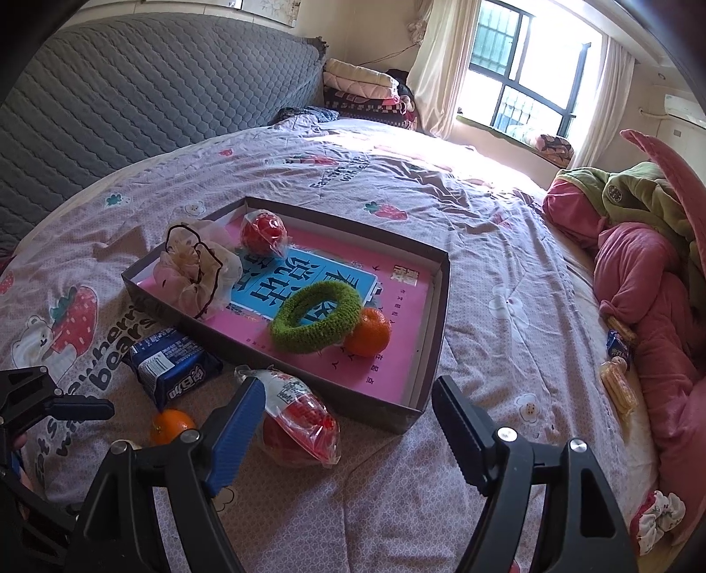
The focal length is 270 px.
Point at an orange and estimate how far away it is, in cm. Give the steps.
Location: (369, 339)
Opposite edges: (358, 355), (383, 313)
Apparent size = √((383 - 358)² + (355 - 313)²) = 49 px
Actual size ≈ 3.7 cm
Depth = focal length × actual size / apparent size = 270 × 3.7 / 49 = 20.4 cm
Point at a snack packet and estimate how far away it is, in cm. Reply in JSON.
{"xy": [298, 432], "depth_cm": 12.3}
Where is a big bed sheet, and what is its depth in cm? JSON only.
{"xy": [396, 506], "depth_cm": 13.6}
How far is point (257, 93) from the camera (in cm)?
87.1
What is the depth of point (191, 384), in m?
0.166
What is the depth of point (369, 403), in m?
0.161
